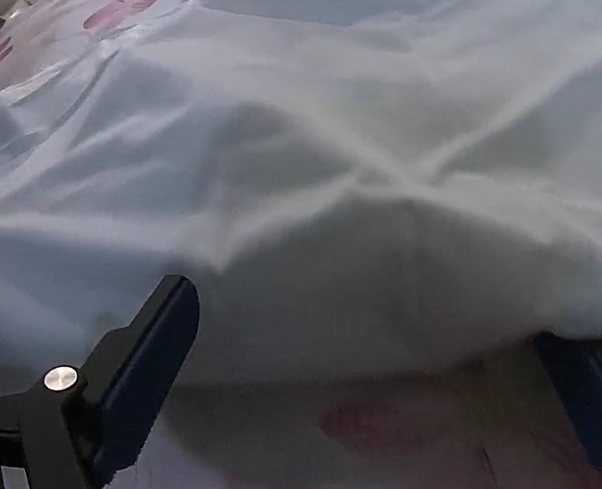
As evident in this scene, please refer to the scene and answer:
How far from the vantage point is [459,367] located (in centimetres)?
11.4

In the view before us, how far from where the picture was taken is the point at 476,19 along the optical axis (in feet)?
0.54

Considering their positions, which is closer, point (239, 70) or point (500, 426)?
point (500, 426)

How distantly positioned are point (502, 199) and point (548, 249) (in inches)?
0.77

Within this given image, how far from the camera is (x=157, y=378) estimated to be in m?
0.10

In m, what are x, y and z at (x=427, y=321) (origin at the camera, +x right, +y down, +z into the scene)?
(0.029, 0.018, 0.107)

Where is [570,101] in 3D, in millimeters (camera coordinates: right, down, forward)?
(82, -42, 123)

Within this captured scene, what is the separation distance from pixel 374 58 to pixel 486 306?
0.11m

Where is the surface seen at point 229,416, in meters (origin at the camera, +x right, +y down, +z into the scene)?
(-0.022, 0.051, 0.134)

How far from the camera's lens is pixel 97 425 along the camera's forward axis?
0.07 m

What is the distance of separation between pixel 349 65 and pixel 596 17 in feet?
0.34

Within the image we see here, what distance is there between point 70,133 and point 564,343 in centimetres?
19.1

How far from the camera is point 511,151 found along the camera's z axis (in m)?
0.12

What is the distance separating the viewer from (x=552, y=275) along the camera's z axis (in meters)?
0.09

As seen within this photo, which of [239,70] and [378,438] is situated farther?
[239,70]

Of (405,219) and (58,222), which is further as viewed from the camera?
(58,222)

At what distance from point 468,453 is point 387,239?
0.06 meters

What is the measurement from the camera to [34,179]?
0.16 m

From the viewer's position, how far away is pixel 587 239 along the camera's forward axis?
8.8 centimetres

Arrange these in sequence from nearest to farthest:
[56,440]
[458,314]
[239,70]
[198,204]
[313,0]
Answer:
1. [56,440]
2. [458,314]
3. [198,204]
4. [239,70]
5. [313,0]

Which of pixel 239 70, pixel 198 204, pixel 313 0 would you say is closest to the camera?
pixel 198 204

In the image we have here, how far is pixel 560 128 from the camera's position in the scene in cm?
12.0

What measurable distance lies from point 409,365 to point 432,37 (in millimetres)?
125
